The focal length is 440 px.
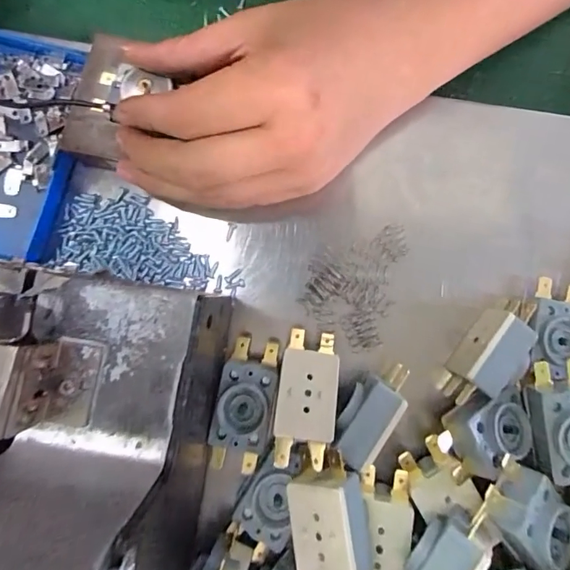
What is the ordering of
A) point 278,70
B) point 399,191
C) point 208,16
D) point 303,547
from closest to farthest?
point 278,70
point 303,547
point 399,191
point 208,16

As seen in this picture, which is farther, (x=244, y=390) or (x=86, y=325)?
(x=244, y=390)

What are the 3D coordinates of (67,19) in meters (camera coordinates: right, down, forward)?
(-0.140, -0.170, 0.262)

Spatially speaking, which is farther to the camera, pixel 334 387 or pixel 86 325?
pixel 334 387

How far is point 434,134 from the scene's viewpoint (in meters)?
0.229

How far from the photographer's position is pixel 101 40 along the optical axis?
209mm

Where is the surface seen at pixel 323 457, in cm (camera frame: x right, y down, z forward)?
(1.7, 7.2, 21.0)

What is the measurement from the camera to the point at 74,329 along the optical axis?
0.508ft

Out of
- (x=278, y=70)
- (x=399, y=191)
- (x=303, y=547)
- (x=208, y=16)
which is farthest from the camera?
(x=208, y=16)

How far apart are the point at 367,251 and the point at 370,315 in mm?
32

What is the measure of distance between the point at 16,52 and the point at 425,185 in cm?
23.6

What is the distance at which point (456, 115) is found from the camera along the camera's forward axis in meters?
0.228

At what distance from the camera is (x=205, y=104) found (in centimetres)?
16.0

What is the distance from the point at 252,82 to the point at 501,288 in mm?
167

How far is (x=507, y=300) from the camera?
0.764ft

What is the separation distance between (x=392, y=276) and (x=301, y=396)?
0.073 metres

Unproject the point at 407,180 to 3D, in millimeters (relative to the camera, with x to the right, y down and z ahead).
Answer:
(66, -57, 230)

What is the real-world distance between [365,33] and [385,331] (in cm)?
14.4

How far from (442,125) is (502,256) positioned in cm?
7.8

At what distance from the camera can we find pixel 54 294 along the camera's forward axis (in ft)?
0.508

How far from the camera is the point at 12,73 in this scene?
228mm

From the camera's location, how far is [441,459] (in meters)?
0.214

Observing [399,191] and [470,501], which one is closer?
[470,501]
